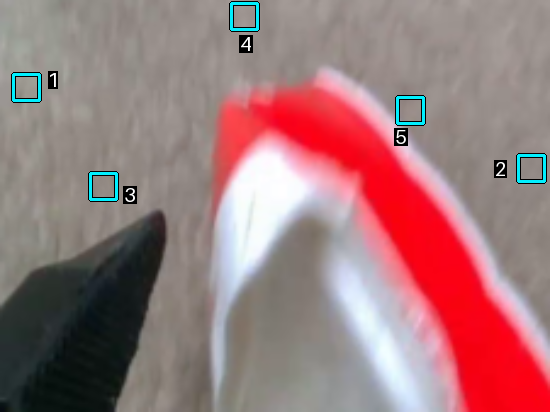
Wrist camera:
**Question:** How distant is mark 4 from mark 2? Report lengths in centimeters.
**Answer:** 15.0

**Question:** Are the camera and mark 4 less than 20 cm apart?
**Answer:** No

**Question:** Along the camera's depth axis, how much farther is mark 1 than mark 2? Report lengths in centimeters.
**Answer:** 4.2

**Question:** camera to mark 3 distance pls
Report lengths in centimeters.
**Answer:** 23.4

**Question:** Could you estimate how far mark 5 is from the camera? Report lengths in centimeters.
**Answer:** 22.4

